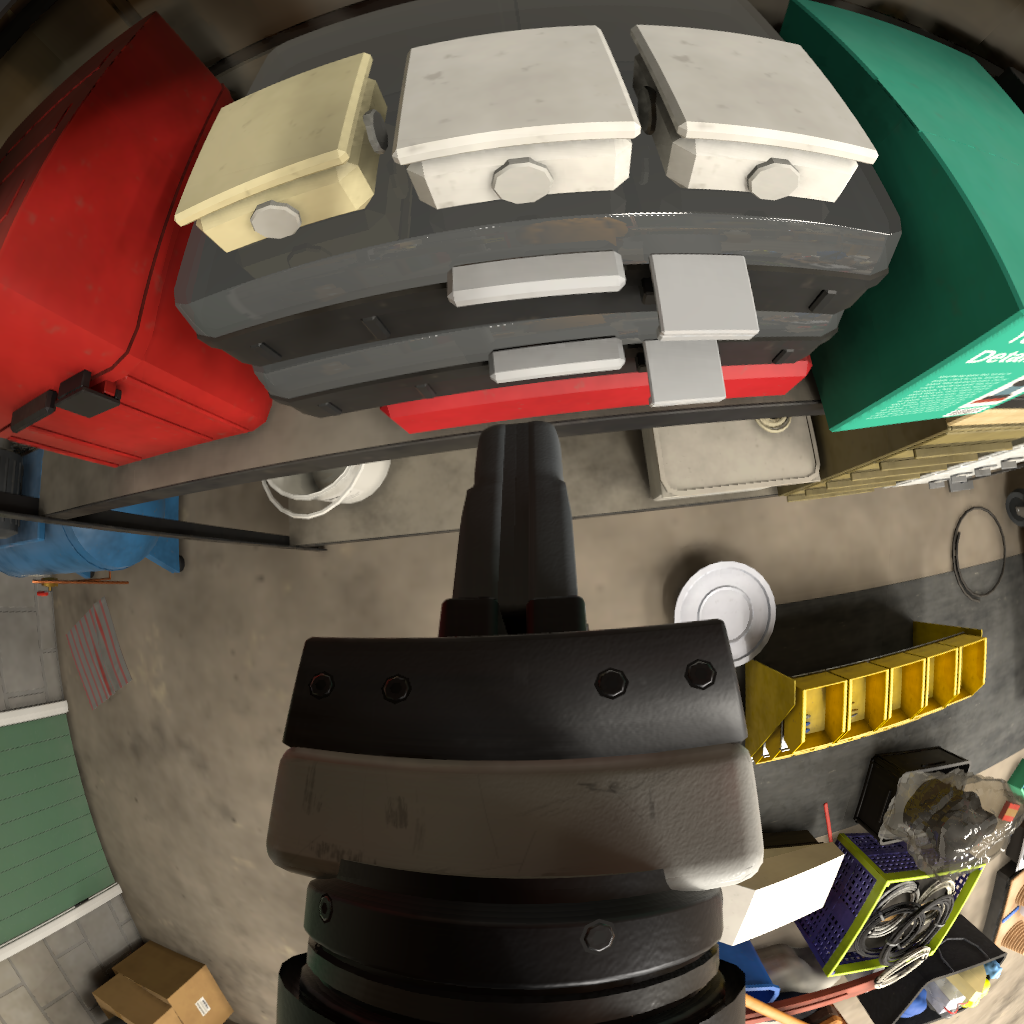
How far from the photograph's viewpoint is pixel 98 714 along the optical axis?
1286 mm

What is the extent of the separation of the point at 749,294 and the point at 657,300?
0.038 meters

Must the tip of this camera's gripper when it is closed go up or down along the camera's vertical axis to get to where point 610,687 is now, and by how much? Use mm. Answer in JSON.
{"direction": "down", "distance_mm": 42}

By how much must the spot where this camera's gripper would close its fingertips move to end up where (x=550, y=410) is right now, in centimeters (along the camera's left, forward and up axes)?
(-2.4, 19.7, 5.2)

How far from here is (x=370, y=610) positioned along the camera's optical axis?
1192mm

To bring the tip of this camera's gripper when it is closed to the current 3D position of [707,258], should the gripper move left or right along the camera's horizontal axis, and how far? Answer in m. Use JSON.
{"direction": "right", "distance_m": 0.073}

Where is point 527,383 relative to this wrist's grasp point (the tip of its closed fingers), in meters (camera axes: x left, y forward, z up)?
(-0.007, 0.160, 0.061)

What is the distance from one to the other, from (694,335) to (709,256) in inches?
1.34

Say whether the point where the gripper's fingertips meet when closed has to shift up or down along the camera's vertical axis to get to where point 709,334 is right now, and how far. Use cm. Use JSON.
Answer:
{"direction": "up", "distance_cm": 4.9}

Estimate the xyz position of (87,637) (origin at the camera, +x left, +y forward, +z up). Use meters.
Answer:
(1.663, 1.324, -0.492)

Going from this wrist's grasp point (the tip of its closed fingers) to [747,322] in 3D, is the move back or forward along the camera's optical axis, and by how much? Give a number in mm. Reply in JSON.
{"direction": "forward", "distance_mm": 29}

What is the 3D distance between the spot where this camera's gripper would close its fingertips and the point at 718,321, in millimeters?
97

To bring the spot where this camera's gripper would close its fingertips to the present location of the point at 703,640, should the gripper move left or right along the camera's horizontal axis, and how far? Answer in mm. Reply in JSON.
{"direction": "right", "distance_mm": 26}

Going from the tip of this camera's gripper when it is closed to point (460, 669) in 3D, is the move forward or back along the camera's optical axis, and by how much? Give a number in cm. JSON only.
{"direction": "back", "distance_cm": 6.1}

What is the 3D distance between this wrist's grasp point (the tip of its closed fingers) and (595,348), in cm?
12.9

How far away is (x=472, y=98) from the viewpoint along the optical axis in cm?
12.3

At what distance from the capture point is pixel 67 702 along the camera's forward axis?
131.8cm

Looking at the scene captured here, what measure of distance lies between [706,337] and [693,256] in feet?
0.108

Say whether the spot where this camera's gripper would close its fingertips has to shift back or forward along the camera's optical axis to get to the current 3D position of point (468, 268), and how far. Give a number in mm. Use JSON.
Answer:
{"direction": "forward", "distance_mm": 44}

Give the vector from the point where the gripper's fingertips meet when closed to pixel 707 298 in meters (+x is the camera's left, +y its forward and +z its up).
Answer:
(-0.072, 0.031, 0.063)
